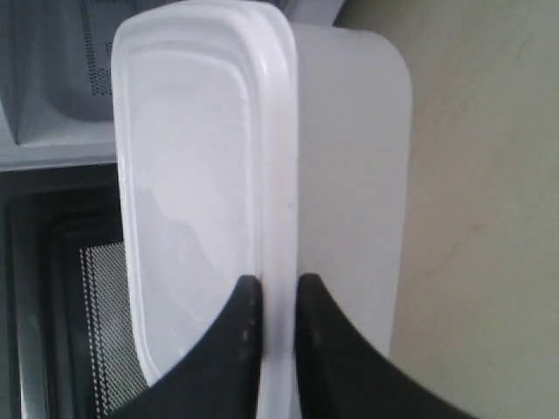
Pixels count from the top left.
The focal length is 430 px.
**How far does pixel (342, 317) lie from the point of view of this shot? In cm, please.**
9.2 cm

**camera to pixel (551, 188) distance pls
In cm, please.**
18.0 cm

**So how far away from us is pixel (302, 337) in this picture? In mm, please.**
99 mm

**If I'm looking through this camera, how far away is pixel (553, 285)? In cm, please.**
18.5 cm

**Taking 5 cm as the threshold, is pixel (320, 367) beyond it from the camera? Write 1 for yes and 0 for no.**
1

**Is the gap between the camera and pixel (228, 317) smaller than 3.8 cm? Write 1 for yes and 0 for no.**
0

